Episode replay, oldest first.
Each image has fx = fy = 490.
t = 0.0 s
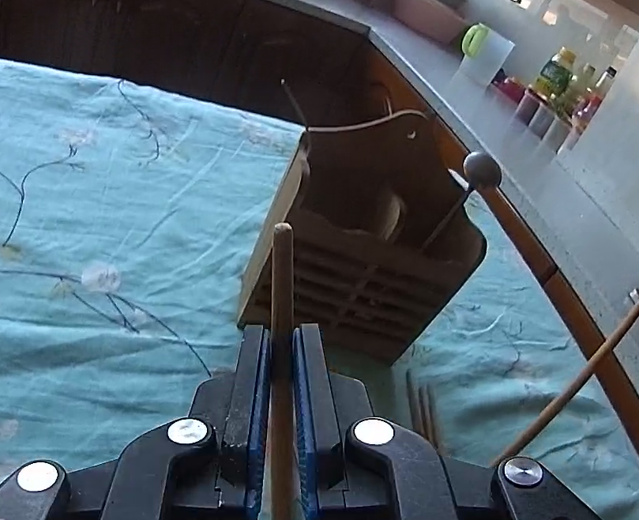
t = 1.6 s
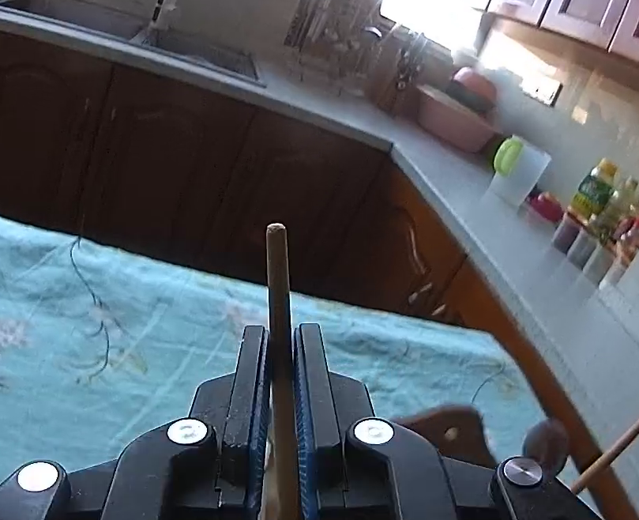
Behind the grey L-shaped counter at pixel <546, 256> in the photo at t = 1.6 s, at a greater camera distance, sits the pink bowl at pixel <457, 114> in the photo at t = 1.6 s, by 53 centimetres.
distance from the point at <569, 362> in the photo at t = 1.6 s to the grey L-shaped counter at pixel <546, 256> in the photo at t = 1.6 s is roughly 42 centimetres
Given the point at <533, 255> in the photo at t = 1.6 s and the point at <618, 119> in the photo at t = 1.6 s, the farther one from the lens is the point at <618, 119> in the photo at t = 1.6 s.
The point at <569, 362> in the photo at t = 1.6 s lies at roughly 60 centimetres from the camera.
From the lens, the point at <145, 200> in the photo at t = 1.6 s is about 118 centimetres away.
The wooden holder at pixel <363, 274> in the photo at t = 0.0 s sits 34 centimetres from the camera.
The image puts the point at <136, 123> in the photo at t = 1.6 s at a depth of 106 centimetres.
